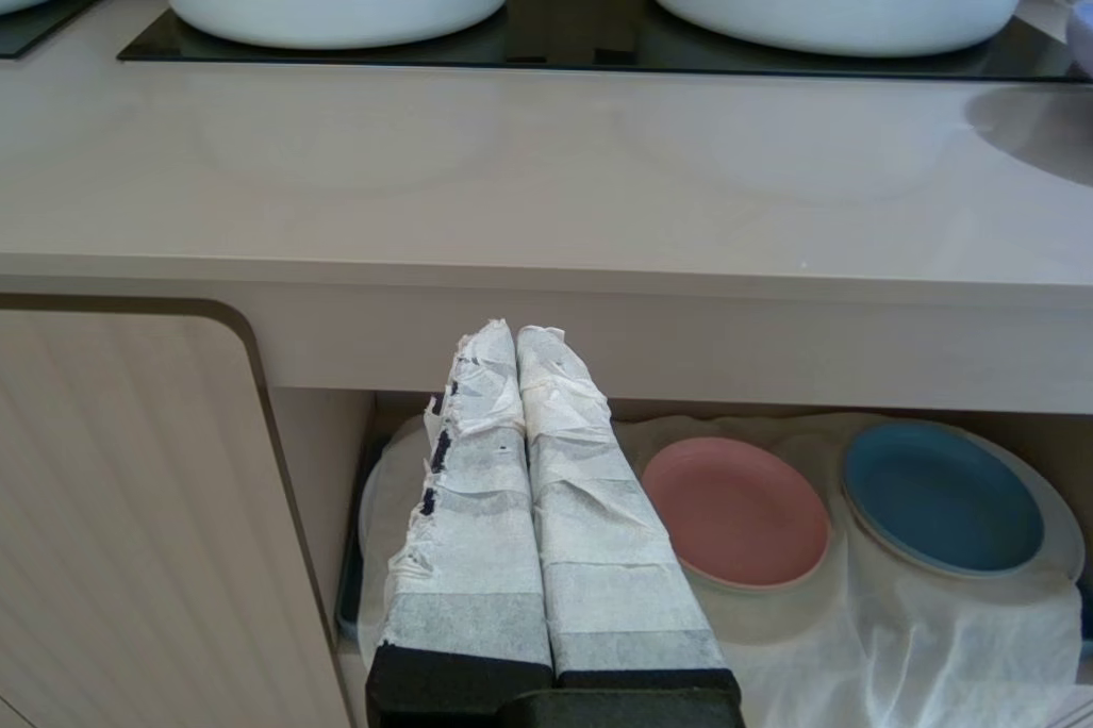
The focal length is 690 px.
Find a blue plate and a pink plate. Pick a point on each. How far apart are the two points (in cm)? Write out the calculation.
Blue plate: at (940, 498), depth ~ 75.9 cm
Pink plate: at (737, 512), depth ~ 75.9 cm
Offset in the image plane ~ 22.7 cm
Depth offset = 75.9 - 75.9 = 0.0 cm
Distance = sqrt(offset in the image plane**2 + depth offset**2) = sqrt(22.7**2 + 0.0**2) = 22.7 cm
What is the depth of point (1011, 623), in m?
0.68
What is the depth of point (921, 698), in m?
0.70
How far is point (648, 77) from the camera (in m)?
0.54
